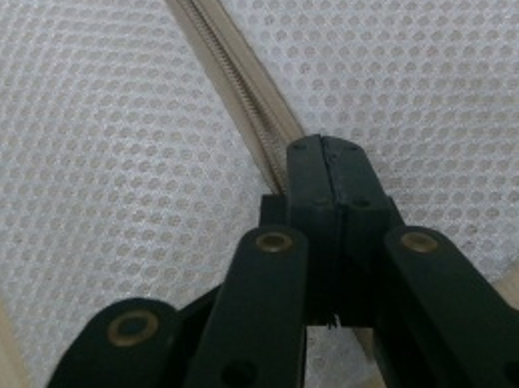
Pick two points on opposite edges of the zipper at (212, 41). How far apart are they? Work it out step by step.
Real span ≈ 1.3 cm
Endpoints: (194, 51), (236, 28)
Span in the image = √((236 - 194)² + (51 - 28)²) = 48 px
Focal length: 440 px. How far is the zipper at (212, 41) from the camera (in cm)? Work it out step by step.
Depth = focal length · real span / span in the image = 440 · 1.3 / 48 = 11.9 cm
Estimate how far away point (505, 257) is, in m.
0.106
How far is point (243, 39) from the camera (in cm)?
11.8
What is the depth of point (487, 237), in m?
0.106
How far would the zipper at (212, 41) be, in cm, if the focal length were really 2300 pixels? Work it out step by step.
Depth = focal length · real span / span in the image = 2300 · 1.3 / 48 = 62.3 cm
